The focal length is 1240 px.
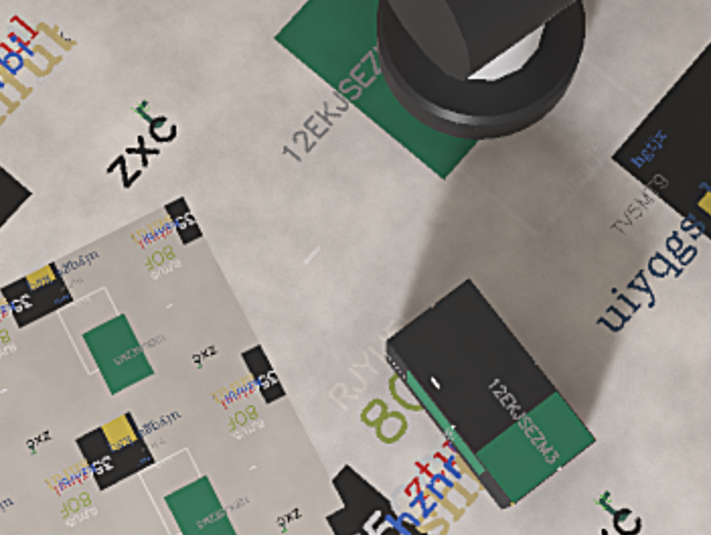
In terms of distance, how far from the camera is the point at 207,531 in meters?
0.76

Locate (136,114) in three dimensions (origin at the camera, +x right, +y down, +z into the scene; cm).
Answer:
(-14.1, -9.7, 81.7)

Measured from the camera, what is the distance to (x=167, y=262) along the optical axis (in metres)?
0.79

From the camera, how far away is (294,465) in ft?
2.50

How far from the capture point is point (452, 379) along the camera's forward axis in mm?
698

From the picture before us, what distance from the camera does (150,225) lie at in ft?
2.62

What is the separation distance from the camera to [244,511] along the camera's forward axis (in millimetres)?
757

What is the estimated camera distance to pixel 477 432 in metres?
0.69

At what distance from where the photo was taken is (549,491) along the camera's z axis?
2.476 ft

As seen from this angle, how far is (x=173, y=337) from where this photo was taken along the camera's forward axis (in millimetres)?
783

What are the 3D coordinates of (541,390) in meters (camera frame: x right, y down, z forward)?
(0.106, 0.070, 0.695)

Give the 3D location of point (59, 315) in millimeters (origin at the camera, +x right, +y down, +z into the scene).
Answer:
(-186, 31, 788)
